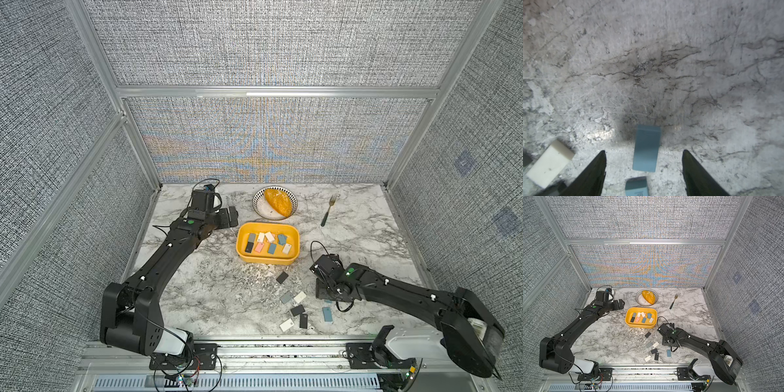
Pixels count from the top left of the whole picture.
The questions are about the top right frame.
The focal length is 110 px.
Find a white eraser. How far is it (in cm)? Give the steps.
Pixel: (550, 162)
Endpoints: (540, 156), (559, 172)
Size in pixels = sqrt((559 - 540)^2 + (172 - 156)^2) = 25 px
Physical size ≈ 2.4 cm
Depth = focal length * physical size / size in pixels = 110 * 2.4 / 25 = 10.6 cm
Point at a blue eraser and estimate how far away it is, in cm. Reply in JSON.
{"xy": [646, 147], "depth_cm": 11.1}
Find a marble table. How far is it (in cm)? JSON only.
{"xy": [644, 67], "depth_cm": 10.9}
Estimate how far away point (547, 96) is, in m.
0.112
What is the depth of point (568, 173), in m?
0.126
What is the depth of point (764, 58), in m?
0.111
